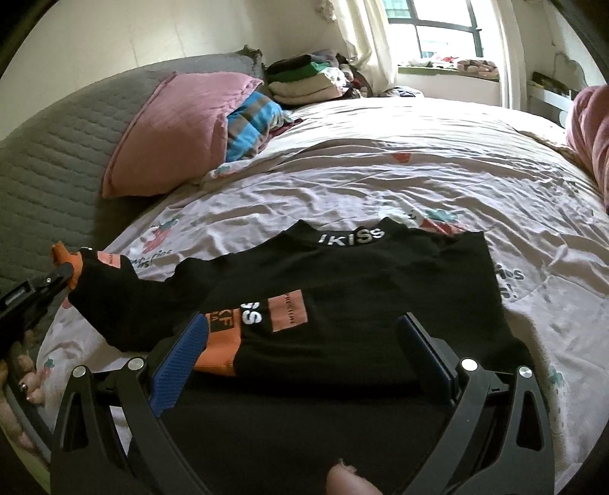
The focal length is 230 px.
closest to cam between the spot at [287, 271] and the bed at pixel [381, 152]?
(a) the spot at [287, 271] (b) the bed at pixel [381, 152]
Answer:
(a) the spot at [287, 271]
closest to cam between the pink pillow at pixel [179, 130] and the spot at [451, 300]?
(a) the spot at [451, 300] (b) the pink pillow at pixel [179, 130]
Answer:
(a) the spot at [451, 300]
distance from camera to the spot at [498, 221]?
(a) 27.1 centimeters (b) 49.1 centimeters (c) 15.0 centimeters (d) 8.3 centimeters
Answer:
(a) 27.1 centimeters
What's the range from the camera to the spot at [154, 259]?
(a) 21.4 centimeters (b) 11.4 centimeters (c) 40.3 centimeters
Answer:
(c) 40.3 centimeters
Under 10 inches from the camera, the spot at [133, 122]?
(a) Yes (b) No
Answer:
(b) No
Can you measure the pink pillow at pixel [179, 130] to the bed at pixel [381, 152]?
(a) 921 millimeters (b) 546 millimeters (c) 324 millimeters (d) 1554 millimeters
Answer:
(b) 546 millimeters
